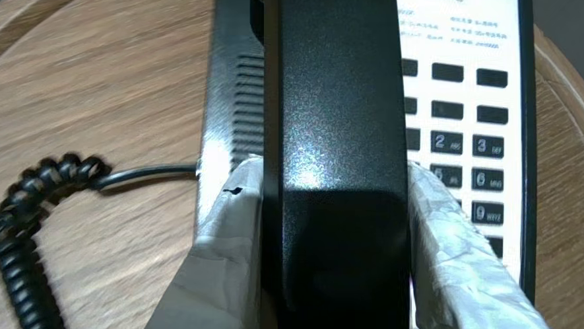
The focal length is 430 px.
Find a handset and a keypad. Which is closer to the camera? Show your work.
Handset: pixel (330, 83), depth ~ 10.0 cm
Keypad: pixel (467, 141), depth ~ 19.8 cm
Comparison: 10.0 < 19.8
Closer: handset
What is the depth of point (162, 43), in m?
0.23
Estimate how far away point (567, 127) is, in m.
0.26
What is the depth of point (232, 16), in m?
0.19
